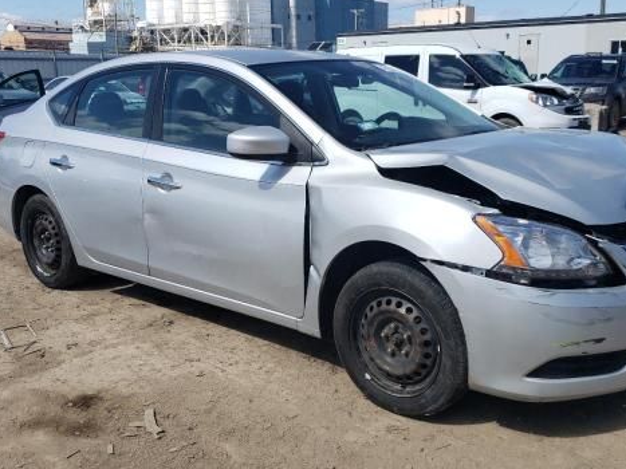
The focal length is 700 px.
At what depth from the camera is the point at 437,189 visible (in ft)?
10.2

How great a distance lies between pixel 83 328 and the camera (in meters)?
4.59

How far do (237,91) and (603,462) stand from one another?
261cm

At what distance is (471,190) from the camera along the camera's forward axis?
309 cm

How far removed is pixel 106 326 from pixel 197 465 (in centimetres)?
187

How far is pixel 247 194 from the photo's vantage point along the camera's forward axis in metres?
3.69

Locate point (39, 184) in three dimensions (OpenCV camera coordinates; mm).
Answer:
(-1922, -353, 5058)

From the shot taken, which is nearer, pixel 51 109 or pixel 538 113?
pixel 51 109

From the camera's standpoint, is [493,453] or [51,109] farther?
[51,109]

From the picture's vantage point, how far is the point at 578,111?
38.1 ft

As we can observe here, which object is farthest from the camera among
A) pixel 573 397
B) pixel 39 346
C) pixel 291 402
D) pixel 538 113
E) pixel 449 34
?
pixel 449 34

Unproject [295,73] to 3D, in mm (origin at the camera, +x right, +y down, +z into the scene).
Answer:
(-97, -916, 3988)

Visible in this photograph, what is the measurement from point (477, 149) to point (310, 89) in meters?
1.04

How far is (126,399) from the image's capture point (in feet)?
11.8

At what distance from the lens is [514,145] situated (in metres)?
3.53

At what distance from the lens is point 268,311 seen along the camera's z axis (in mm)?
3751

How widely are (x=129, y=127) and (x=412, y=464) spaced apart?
2.77 metres

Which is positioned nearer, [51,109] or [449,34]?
[51,109]

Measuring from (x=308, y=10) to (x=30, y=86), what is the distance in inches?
2215

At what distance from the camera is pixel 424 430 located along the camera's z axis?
3135 millimetres

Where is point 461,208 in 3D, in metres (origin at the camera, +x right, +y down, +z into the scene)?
(0.64, -0.11, 2.96)

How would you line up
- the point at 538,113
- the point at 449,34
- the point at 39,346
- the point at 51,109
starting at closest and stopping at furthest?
the point at 39,346 → the point at 51,109 → the point at 538,113 → the point at 449,34

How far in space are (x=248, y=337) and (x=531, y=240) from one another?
6.73 feet
